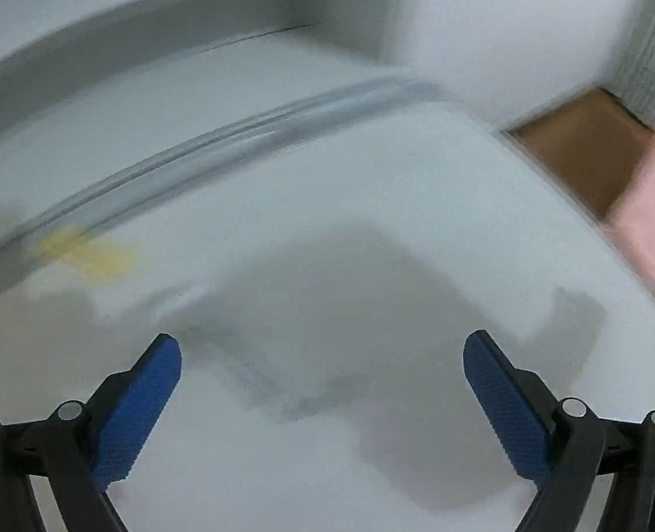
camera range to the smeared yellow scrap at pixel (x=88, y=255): 20.1 cm
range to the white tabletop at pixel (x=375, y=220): 23.7 cm
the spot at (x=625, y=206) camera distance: 63.1 cm
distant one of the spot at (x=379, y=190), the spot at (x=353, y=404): the spot at (x=379, y=190)
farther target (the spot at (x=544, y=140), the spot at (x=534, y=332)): the spot at (x=544, y=140)
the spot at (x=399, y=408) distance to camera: 17.7 cm
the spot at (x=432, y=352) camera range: 19.4 cm
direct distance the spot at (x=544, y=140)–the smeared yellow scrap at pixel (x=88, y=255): 180.6 cm
